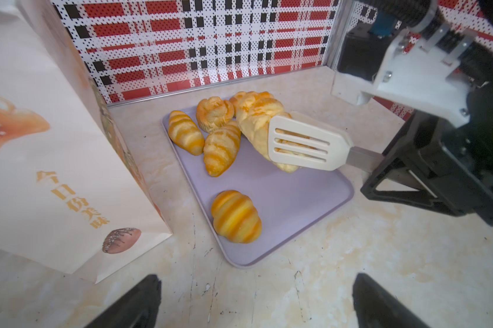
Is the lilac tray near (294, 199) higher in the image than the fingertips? Yes.
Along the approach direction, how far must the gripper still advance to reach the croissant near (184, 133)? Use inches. 12.8 inches from the fingertips.
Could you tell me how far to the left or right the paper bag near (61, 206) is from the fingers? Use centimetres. Maybe 16.8 centimetres left.
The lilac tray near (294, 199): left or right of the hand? Right for the lilac tray near (294, 199).
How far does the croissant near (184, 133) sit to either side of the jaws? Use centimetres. About 13.8 centimetres left.
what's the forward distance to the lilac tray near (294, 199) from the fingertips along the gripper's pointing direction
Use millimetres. 241 millimetres ahead.
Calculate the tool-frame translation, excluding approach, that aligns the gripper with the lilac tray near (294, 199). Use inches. The gripper should go 2.8 inches right and 4.5 inches down.
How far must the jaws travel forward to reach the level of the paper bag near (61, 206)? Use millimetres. Roughly 82 millimetres ahead of the tips.
